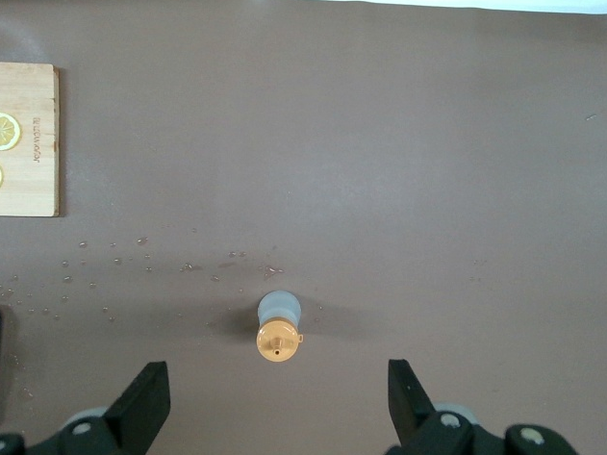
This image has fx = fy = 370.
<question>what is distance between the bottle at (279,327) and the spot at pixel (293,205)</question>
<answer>23.0cm</answer>
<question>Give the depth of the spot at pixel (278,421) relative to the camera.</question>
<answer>63.1cm</answer>
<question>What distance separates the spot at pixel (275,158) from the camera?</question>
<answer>62.0cm</answer>
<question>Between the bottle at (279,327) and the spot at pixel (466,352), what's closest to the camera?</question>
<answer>the bottle at (279,327)</answer>
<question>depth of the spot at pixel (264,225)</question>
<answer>62.2cm</answer>
